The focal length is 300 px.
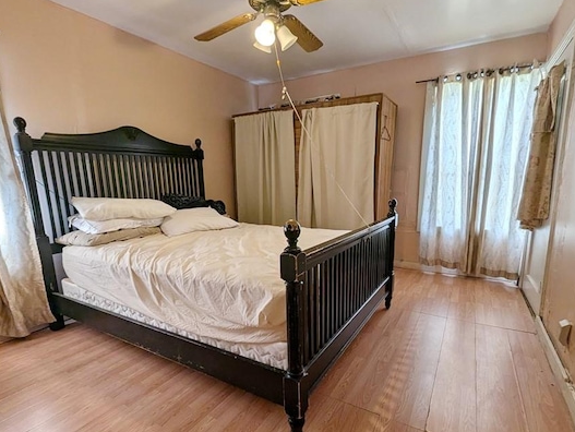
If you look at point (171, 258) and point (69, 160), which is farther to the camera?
point (69, 160)

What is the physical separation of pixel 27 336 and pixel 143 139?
1906 millimetres

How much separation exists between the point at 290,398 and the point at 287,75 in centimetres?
389

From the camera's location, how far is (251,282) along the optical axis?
1.38 m

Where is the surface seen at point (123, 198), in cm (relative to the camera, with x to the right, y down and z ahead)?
(-152, -16, 281)

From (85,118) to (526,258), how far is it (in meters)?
4.23

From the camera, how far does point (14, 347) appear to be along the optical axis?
2115 mm

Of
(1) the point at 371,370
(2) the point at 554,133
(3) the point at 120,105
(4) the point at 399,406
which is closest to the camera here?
(4) the point at 399,406

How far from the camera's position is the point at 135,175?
2.94 metres

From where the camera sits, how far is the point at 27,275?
222 cm

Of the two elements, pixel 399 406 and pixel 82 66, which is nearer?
pixel 399 406

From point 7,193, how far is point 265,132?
2.51m

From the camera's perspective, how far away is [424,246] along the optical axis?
11.5 ft

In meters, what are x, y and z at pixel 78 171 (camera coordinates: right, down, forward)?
(-1.75, -0.36, 2.53)

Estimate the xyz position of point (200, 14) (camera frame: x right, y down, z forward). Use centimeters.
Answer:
(-73, -168, 258)

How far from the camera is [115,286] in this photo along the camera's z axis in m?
1.92

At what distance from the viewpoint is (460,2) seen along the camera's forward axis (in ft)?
7.86

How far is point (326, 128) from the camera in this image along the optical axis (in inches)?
135

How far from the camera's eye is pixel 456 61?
3237 mm

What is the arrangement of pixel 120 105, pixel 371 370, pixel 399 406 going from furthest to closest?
pixel 120 105, pixel 371 370, pixel 399 406

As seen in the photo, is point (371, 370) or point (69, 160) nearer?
point (371, 370)

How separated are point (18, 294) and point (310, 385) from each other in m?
2.23

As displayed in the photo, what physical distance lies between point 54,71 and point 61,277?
165 centimetres
